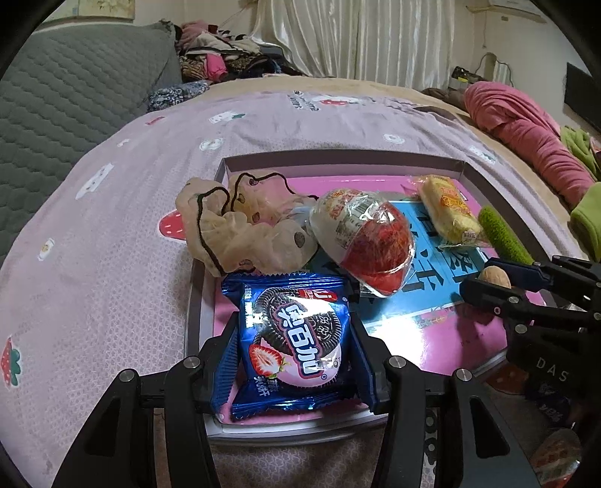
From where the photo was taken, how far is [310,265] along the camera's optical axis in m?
0.157

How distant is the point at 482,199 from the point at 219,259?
0.296 m

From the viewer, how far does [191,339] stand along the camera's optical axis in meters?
0.102

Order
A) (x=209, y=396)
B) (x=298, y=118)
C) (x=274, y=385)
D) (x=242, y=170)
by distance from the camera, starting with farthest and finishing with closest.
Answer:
(x=298, y=118) → (x=242, y=170) → (x=274, y=385) → (x=209, y=396)

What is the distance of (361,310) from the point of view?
5.43 inches

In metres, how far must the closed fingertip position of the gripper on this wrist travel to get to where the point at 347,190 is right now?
0.083

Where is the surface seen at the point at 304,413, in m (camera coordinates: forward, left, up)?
(0.099, -0.004, -0.079)

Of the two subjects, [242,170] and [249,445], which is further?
[242,170]

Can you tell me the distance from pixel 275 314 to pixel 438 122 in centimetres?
61.5

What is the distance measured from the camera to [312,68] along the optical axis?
172.0cm

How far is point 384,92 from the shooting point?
2.561 feet

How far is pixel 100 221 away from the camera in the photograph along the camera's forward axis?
0.189 m

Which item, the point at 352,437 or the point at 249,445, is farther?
the point at 352,437

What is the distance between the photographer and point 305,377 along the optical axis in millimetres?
86

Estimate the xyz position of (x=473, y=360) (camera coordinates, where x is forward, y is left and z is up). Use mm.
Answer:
(109, -116, -68)

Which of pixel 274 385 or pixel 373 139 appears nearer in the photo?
pixel 274 385

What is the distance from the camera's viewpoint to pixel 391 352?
0.393 ft

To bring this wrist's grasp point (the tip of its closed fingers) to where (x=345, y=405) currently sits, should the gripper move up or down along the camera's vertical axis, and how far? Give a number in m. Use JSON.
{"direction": "down", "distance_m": 0.042}

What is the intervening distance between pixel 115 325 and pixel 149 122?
0.551m

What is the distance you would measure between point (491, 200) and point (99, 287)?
413 millimetres

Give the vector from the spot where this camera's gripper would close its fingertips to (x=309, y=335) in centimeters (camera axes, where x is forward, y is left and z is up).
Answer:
(-3.2, -0.6, 0.0)

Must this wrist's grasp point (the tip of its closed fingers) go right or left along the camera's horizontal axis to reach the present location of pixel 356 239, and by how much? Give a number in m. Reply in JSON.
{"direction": "right", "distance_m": 0.032}

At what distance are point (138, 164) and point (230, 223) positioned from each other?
27.8 centimetres

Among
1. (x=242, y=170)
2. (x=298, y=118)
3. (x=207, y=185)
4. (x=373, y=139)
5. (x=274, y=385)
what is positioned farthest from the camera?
(x=298, y=118)

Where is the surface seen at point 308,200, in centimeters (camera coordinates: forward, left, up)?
(16.3, -0.9, 4.1)

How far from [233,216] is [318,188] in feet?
0.385

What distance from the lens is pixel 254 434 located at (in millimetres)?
84
